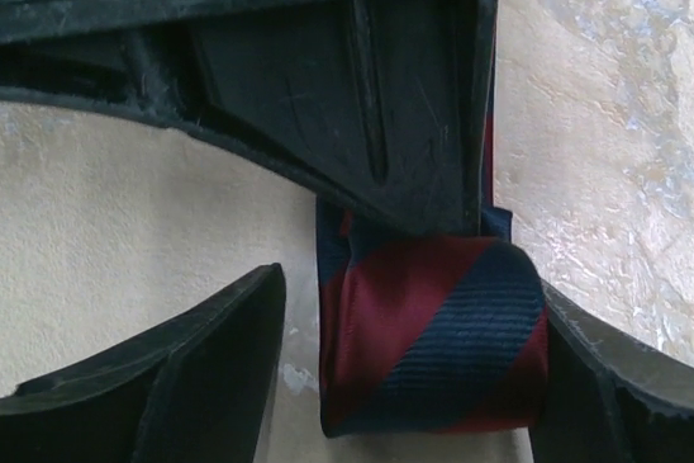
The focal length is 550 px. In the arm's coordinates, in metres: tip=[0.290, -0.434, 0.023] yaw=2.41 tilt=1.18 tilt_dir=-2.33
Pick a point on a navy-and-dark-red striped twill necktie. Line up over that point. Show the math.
Navy-and-dark-red striped twill necktie: pixel (432, 305)
Where the gripper would land: (393, 286)
Offset right in the picture: about 0.006 m
Offset up in the picture: about -0.012 m
Picture right, in the arm's axes = (cos(yaw), sin(yaw)) = (cos(2.41), sin(2.41)) = (-0.744, 0.668)
Picture up, in the arm's axes = (-sin(yaw), cos(yaw)) = (-0.668, -0.744)
Move = offset right * picture right + offset up * picture up = 0.006 * (-0.744, 0.668) + (-0.012) * (-0.668, -0.744) = (0.004, 0.013) m
Goal = tip + move = (0.290, -0.434) + (0.004, 0.013) = (0.294, -0.421) m
Length of the move = sqrt(0.004^2 + 0.013^2) = 0.014 m
Lined up before the move (within 0.02 m)? 0.014 < 0.02, so yes
